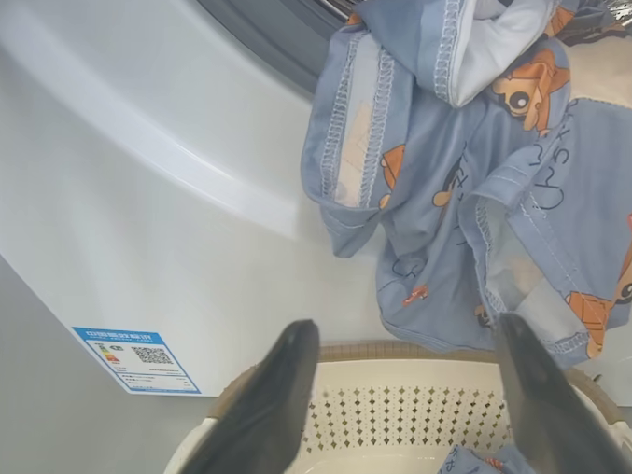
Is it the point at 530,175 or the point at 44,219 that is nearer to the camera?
the point at 530,175

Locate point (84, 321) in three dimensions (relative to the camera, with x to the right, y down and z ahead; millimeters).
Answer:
(-165, 62, 370)

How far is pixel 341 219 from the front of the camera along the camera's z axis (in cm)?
19.6

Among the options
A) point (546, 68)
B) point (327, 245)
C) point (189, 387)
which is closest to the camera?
point (546, 68)

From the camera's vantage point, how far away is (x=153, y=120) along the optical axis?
0.818ft

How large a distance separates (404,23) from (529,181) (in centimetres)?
8.6

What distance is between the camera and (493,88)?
192mm

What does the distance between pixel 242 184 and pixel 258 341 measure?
5.69 inches

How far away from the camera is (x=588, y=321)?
0.208 meters

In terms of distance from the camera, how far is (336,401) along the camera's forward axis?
1.228 feet

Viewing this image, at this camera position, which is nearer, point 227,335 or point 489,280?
point 489,280

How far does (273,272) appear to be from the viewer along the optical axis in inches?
11.86

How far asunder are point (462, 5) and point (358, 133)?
0.067 m

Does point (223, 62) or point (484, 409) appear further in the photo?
point (484, 409)

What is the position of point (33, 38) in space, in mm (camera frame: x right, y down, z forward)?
(-121, -86, 224)

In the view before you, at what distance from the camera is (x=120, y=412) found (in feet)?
1.604

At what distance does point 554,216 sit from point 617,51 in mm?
88

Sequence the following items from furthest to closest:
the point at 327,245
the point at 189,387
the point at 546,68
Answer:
the point at 189,387 → the point at 327,245 → the point at 546,68

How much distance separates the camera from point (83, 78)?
0.773 ft

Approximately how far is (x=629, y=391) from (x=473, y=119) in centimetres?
33.5

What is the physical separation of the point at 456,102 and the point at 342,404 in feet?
0.918

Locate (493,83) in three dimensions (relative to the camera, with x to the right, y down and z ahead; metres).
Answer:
(0.077, -0.068, 0.191)

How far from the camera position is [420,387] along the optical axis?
35.6 centimetres
